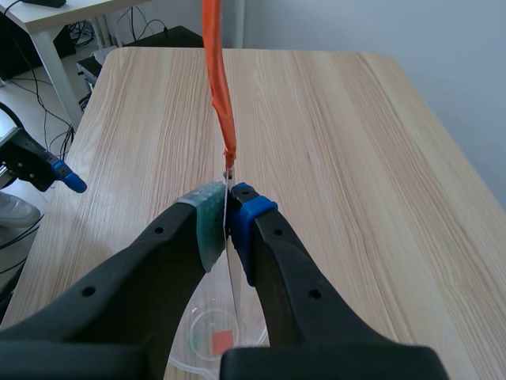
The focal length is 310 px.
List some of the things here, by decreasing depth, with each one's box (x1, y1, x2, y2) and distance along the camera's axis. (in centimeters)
- white shoe: [0, 192, 40, 228]; 121.5 cm
- white desk: [0, 0, 148, 128]; 70.1 cm
- clear plastic container: [169, 253, 267, 380]; 30.5 cm
- orange square block: [212, 329, 233, 356]; 29.7 cm

